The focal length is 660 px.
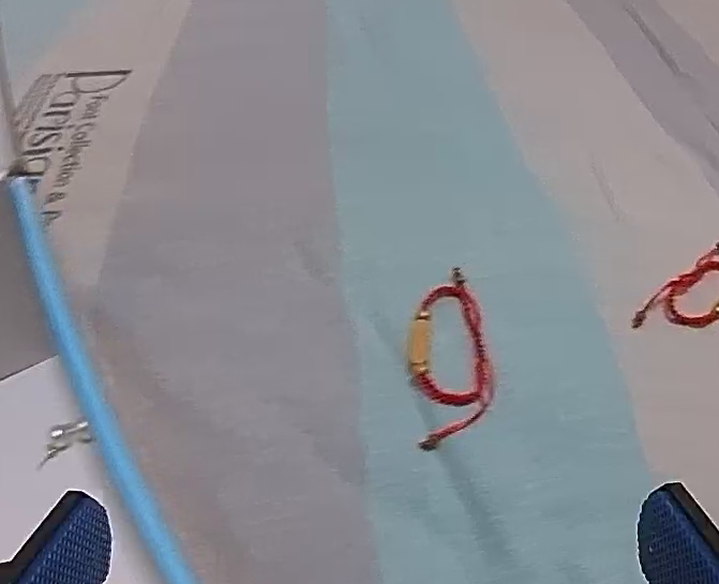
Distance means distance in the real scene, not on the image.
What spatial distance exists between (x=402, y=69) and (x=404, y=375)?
33.3 centimetres

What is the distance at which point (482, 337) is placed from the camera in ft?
1.166

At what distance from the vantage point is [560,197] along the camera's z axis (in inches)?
17.55

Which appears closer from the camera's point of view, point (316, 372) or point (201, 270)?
point (316, 372)

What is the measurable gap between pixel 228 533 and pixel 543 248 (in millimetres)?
257

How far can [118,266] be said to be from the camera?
383 mm

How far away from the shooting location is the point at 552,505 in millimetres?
293

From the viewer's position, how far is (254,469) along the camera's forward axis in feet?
0.986

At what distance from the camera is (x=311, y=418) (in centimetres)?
32.0

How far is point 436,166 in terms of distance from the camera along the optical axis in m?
0.464

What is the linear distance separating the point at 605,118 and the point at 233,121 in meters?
0.312

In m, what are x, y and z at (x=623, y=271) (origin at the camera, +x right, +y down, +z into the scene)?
(0.166, -0.014, 0.393)

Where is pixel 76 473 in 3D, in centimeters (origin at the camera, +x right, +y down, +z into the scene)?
(-13.8, 8.7, 29.1)

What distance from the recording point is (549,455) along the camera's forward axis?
0.310m

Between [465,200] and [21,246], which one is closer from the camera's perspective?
[21,246]

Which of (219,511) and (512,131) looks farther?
(512,131)

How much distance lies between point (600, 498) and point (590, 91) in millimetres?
401

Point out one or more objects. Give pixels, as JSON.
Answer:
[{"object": "red cord bracelet", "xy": [450, 356]}]
